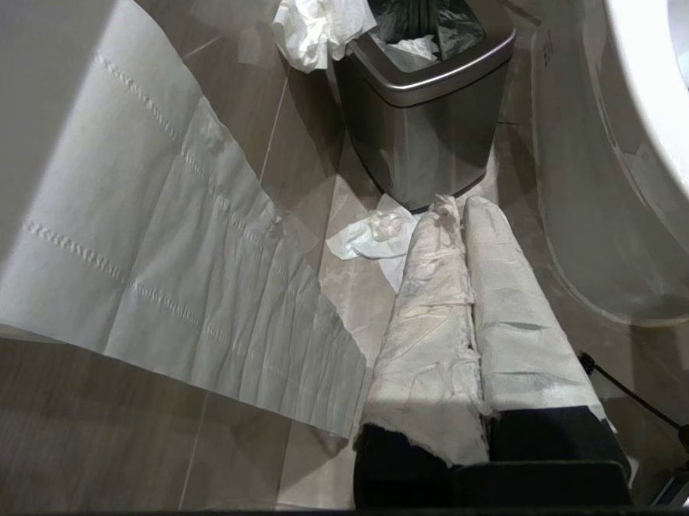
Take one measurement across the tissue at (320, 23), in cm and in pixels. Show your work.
True span ≈ 10.6 cm
Edges: (275, 38), (370, 7)
Span in the image = √((370 - 275)² + (38 - 7)²) = 100 px
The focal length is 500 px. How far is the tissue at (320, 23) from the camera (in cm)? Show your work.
Depth = focal length × true span / span in the image = 500 × 10.6 / 100 = 53.0 cm
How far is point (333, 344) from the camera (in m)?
0.472
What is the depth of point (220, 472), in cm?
48.6
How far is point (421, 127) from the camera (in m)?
0.600
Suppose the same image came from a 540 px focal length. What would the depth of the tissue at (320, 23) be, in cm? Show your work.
Depth = focal length × true span / span in the image = 540 × 10.6 / 100 = 57.2 cm
